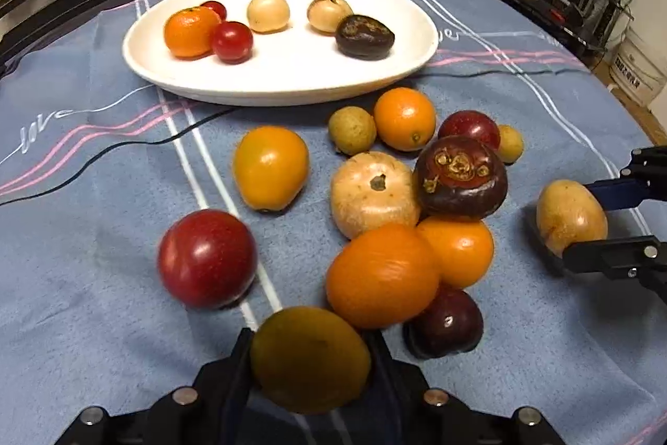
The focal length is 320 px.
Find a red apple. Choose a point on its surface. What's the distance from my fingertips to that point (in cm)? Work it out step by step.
Where the fingertips would meet: pixel (308, 336), depth ~ 13.1 cm
Red apple: pixel (208, 250), depth ~ 11.3 cm
Forward = object depth - fingertip depth = 11.3 - 13.1 = -1.8 cm
Right of the fingertips ~ -3.6 cm
Down from the fingertips ~ -3.6 cm
Distance = sqrt(forward**2 + right**2 + down**2) = sqrt((-1.8)**2 + (-3.6)**2 + (-3.6)**2) = 5.4 cm
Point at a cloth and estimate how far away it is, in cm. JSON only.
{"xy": [48, 314], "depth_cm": 12.8}
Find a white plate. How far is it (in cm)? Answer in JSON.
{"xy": [296, 65], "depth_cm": 20.6}
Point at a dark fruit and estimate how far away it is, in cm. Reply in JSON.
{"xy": [459, 177], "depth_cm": 11.7}
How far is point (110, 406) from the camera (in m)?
0.113
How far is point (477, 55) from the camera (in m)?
0.238
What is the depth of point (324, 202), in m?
0.164
